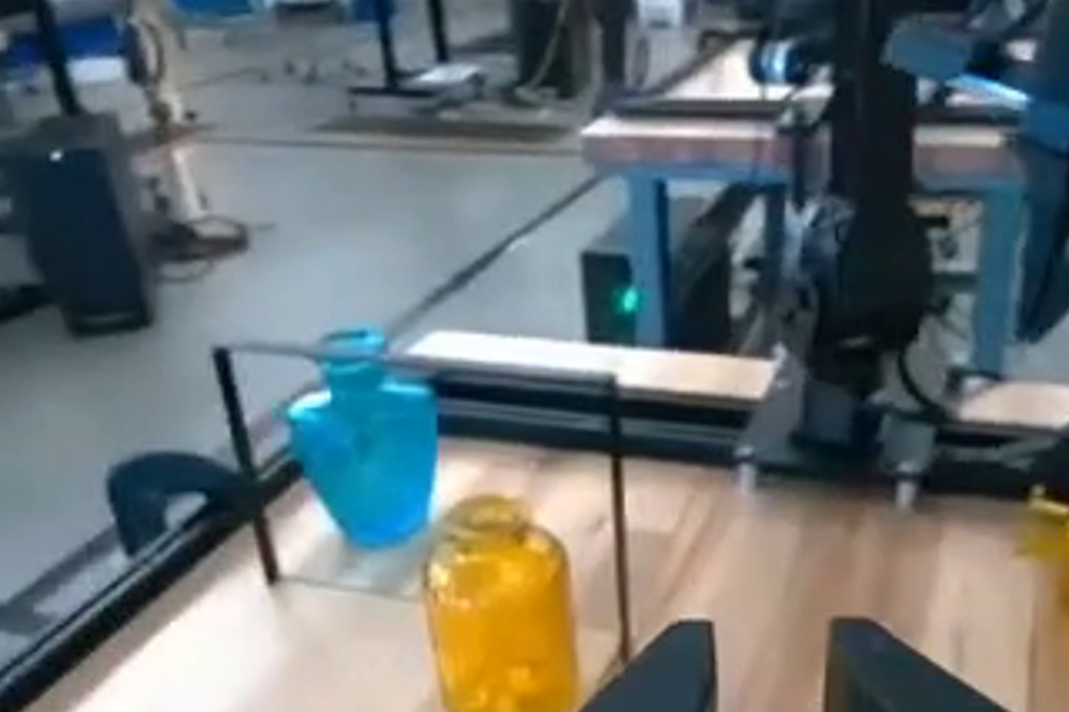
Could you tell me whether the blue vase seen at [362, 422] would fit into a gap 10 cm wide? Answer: Yes.
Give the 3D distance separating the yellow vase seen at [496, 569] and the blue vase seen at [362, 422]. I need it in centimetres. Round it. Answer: 24 cm.
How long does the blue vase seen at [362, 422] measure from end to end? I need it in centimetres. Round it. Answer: 13 cm.
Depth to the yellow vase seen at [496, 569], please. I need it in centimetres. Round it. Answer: 44 cm.
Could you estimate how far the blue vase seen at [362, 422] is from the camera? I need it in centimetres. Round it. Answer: 64 cm.
